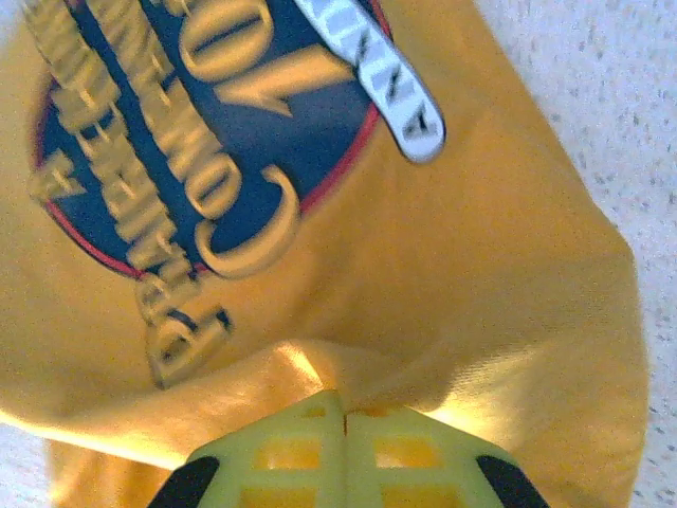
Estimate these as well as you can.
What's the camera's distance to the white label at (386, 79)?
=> 13.9 cm
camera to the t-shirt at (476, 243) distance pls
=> 13.8 cm
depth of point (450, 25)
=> 17.2 cm
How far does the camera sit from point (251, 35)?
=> 14.3 cm
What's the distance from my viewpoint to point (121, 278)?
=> 15.6 cm
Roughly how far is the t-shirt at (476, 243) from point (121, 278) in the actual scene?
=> 13.0 cm
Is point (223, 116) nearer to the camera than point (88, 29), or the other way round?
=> point (223, 116)
